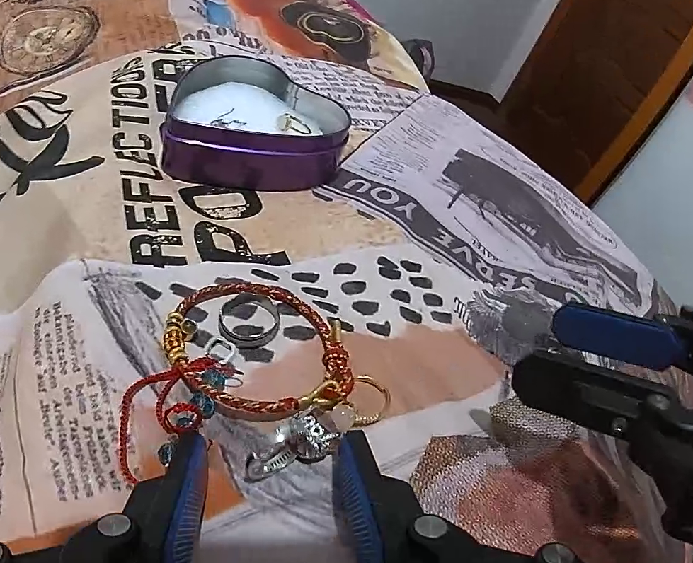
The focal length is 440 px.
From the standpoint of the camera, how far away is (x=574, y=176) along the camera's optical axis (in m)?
1.74

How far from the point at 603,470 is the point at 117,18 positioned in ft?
1.88

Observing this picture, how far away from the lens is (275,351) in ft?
0.47

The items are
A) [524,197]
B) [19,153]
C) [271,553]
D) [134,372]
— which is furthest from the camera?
[524,197]

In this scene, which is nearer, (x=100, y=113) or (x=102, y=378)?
(x=102, y=378)

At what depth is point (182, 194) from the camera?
193 millimetres

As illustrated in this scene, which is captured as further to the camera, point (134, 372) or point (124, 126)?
point (124, 126)

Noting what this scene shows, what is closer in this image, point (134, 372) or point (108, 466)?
point (108, 466)

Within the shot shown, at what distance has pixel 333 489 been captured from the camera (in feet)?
0.36

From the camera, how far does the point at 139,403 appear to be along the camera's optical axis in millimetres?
112

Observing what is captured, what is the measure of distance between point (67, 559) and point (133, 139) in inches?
8.46

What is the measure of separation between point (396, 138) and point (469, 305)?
0.488 feet

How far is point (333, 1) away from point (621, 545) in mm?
771

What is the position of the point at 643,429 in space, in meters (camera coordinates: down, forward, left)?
(0.035, 0.090, -0.080)

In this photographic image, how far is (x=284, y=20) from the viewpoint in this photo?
58.3cm

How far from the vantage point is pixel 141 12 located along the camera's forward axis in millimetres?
395

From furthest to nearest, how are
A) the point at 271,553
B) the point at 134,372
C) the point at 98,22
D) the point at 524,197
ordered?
the point at 98,22 > the point at 524,197 > the point at 134,372 > the point at 271,553

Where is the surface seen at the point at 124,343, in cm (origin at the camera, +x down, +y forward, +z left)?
(1.9, 12.3, 7.0)

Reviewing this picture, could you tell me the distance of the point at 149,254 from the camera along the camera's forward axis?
156 millimetres

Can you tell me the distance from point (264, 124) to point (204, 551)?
0.662 feet

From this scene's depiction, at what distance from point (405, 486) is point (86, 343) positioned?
0.10 meters

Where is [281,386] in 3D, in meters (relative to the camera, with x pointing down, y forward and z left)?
(0.033, 0.135, 0.020)

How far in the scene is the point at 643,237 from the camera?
1.00 meters
